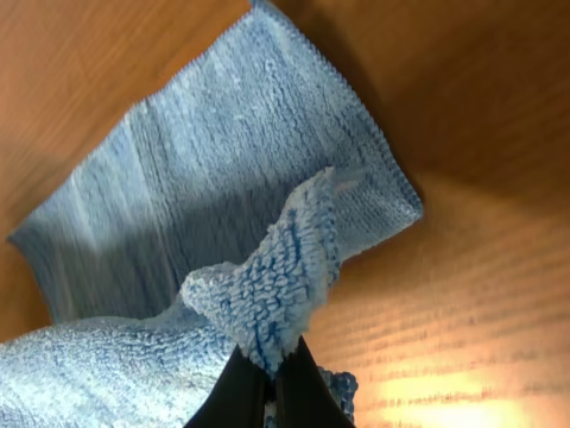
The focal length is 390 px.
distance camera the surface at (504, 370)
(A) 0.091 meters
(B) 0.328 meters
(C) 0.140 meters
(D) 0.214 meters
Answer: (C) 0.140 meters
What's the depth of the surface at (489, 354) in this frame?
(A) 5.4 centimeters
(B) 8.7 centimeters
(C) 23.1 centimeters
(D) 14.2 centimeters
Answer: (D) 14.2 centimeters
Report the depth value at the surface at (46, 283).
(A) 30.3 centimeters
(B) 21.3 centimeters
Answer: (A) 30.3 centimeters
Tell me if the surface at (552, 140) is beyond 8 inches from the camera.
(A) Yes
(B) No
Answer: (B) No
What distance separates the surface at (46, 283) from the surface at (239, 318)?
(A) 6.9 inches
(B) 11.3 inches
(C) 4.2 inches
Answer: (B) 11.3 inches
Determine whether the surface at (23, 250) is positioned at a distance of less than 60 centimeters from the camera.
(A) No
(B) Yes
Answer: (B) Yes
